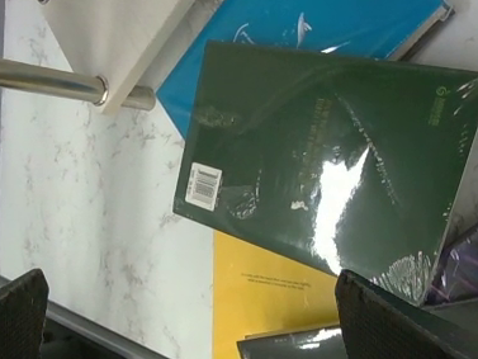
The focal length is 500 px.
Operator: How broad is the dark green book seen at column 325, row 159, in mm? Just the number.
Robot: 147
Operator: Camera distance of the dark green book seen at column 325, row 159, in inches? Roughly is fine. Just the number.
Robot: 14
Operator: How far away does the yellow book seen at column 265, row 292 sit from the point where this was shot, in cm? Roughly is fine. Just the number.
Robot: 43
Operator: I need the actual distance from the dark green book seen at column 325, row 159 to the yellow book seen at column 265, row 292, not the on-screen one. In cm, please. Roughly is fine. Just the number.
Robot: 14
